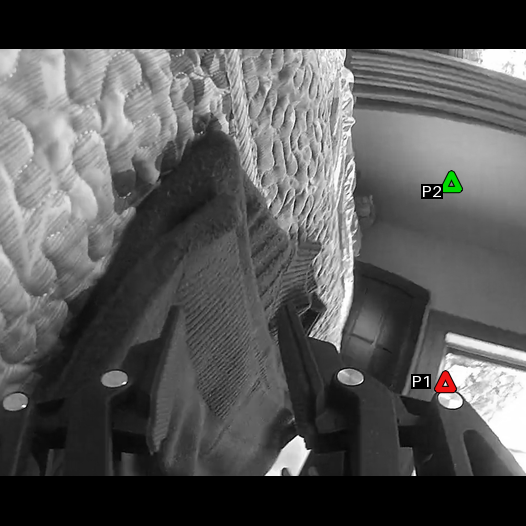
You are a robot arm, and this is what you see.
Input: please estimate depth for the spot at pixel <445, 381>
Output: Somewhere near 1.69 m.
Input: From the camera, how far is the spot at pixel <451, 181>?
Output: It's about 1.72 m away.
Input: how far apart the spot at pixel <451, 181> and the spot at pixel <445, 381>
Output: That's roughly 1.16 m.
